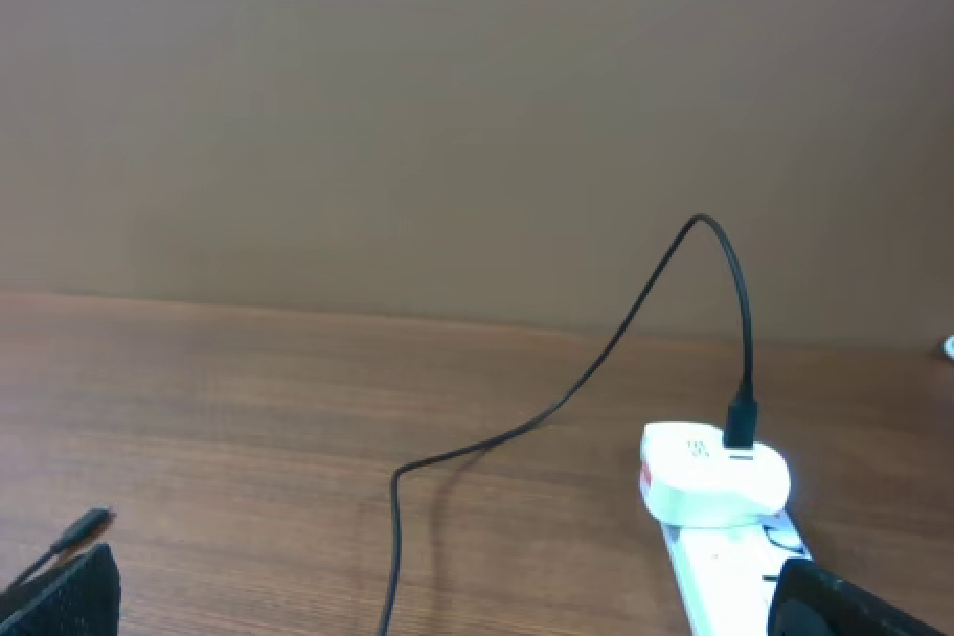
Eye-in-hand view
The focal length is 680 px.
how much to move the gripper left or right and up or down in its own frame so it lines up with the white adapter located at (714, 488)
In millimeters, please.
130mm right; 131mm down
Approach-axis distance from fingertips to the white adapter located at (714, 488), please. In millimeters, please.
199mm
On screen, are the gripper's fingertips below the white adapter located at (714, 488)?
yes
